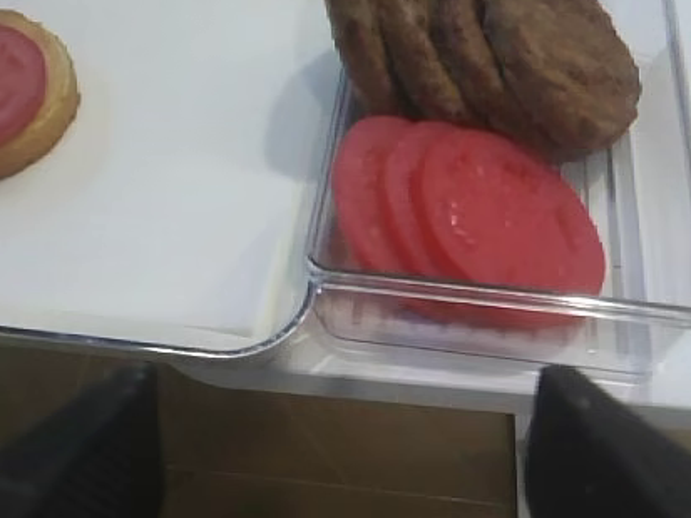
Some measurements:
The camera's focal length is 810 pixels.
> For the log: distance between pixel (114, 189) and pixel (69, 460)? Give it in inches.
10.7 in
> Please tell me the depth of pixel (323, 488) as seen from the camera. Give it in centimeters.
110.3 cm
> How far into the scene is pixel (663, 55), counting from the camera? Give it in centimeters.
37.7 cm
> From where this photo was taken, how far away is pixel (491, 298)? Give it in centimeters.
26.0 cm
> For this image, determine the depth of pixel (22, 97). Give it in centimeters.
33.7 cm
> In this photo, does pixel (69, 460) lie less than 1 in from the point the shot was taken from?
no
